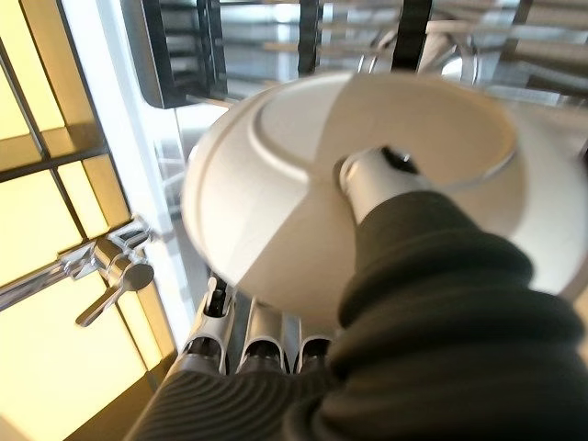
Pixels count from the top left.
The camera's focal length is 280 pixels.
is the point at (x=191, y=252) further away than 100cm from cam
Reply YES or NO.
NO

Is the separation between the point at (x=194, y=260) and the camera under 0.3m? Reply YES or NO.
NO

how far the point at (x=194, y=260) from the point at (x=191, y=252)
0.017m

